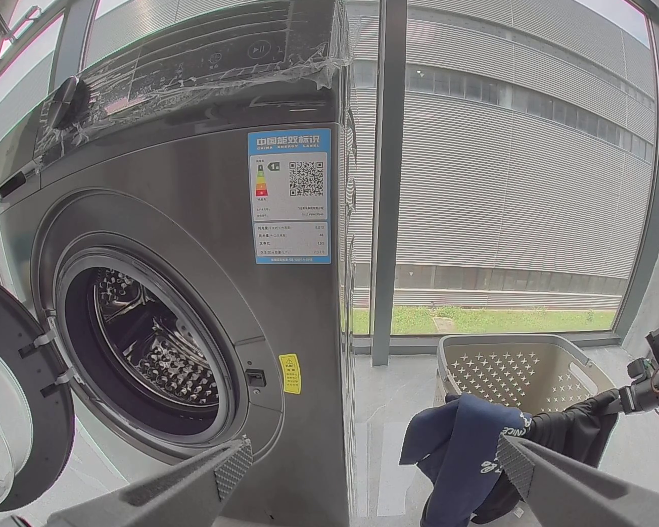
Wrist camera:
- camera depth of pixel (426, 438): 36.3 cm
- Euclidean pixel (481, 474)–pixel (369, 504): 32.1 cm
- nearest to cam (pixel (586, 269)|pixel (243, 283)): pixel (243, 283)
